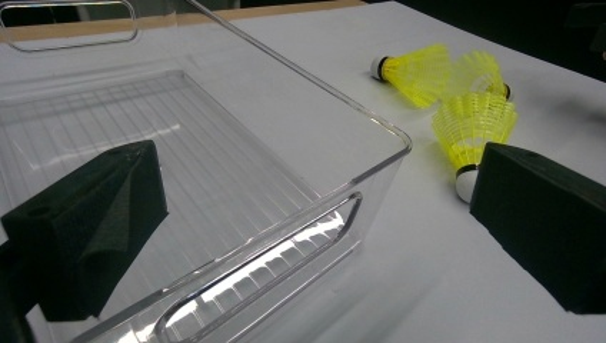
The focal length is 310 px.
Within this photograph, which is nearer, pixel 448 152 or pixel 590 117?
pixel 448 152

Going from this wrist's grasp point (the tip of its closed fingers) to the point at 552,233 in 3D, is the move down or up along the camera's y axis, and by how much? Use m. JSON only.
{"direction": "down", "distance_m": 0.018}

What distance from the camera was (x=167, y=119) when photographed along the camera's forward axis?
0.254 m

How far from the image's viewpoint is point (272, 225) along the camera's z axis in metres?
0.191

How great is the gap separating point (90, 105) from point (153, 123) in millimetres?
57

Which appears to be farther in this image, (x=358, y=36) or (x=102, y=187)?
(x=358, y=36)

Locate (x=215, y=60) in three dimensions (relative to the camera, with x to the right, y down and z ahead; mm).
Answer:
(-72, -91, 252)

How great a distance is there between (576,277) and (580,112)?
1.492 feet

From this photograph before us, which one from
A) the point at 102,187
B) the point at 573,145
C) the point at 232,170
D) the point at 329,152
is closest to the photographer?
the point at 102,187

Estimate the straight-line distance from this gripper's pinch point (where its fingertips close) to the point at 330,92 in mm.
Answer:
72

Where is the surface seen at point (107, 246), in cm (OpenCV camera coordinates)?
(-4.0, 1.5, 6.3)

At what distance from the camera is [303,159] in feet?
0.794

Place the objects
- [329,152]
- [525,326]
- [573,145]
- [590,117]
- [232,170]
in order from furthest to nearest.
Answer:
[590,117] → [573,145] → [329,152] → [232,170] → [525,326]

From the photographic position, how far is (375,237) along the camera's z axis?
7.74 inches

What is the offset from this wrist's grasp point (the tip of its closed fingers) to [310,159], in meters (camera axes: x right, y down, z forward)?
(0.001, -0.005, 0.136)

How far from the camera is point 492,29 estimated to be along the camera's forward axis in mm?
625

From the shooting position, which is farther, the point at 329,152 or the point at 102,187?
the point at 329,152

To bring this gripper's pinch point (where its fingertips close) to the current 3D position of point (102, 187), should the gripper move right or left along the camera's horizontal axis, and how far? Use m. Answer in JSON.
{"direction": "left", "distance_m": 0.045}

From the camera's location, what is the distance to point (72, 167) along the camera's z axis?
201mm

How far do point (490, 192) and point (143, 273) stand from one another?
0.158 metres

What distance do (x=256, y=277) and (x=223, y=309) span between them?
0.89 inches

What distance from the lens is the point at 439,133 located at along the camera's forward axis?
26.4 cm

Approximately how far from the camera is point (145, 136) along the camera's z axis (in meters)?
0.234

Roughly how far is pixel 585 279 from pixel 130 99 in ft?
0.995

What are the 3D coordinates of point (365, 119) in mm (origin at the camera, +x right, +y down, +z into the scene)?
(31, -27, 157)

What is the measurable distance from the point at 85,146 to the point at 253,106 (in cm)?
12.3

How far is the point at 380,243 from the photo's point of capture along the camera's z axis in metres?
0.193
